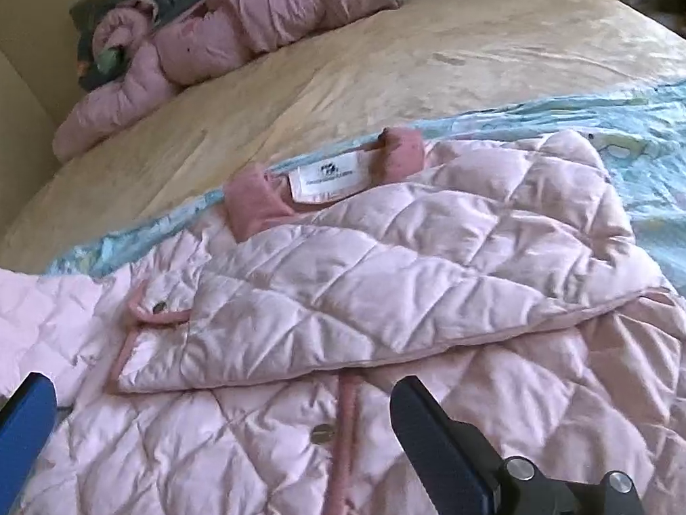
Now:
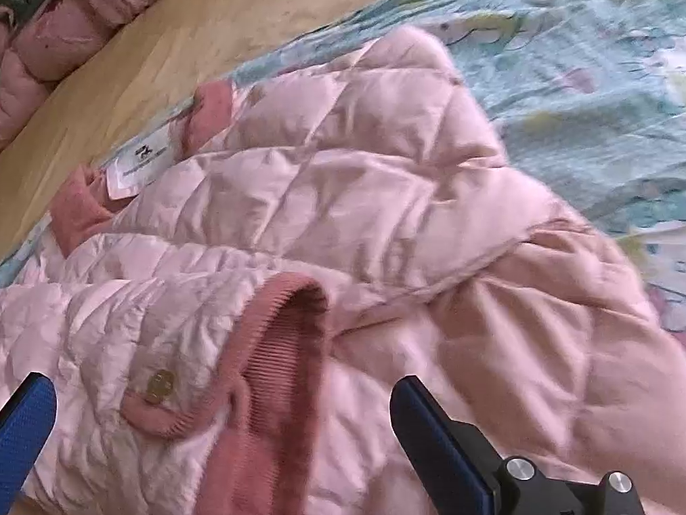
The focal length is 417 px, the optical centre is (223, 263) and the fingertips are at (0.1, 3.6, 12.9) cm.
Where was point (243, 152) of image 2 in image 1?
[452, 192]
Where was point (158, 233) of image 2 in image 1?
[368, 231]
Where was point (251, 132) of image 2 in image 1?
[461, 179]
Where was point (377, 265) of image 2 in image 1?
[560, 288]
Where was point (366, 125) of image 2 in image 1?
[551, 198]
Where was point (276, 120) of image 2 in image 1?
[484, 176]
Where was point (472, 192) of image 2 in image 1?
[619, 256]
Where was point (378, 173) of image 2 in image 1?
[560, 233]
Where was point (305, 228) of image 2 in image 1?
[508, 259]
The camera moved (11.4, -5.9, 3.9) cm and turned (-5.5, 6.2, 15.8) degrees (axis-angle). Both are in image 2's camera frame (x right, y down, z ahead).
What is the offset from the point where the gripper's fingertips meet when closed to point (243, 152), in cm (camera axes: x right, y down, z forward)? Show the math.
In image 1: (452, 192)
Lens distortion: too large to triangulate
Depth ≈ 26.8 cm
Right of the camera ≈ 1.3 cm
Down from the camera ≈ -7.4 cm
From the fingertips = (right, down, depth) − fingertips = (1.3, -7.4, 26.8) − (0.1, 3.6, 12.9) = (1.2, -11.0, 13.9) cm
Is that point where the fingertips would close? no
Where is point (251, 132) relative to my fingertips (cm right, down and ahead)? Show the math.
In image 1: (461, 179)
Lens distortion: too large to triangulate
Depth ≈ 27.1 cm
Right of the camera ≈ 1.9 cm
Down from the camera ≈ -8.9 cm
From the fingertips = (right, down, depth) − fingertips = (1.9, -8.9, 27.1) − (0.1, 3.6, 12.9) = (1.8, -12.5, 14.2) cm
Is that point where the fingertips would close? no
